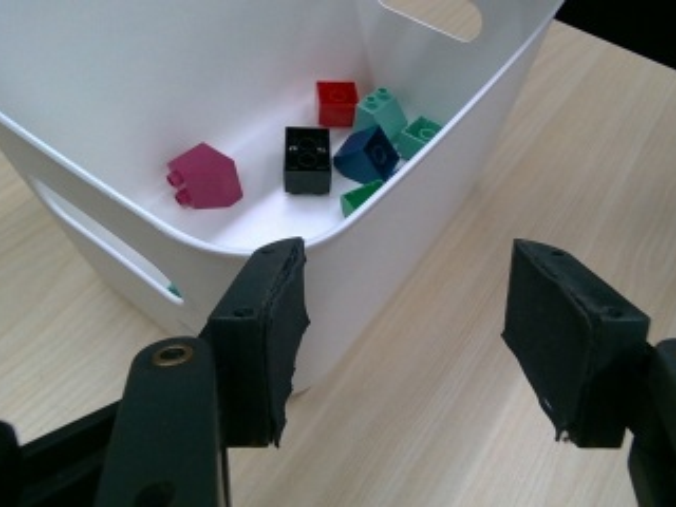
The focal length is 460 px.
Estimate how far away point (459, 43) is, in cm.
31.1
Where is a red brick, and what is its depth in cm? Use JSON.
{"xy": [336, 102], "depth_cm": 35.4}
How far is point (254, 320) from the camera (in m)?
0.071
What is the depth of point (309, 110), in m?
0.375
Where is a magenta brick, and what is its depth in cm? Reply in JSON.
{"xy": [205, 178], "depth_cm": 28.9}
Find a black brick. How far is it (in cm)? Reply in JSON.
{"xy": [307, 159], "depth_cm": 31.7}
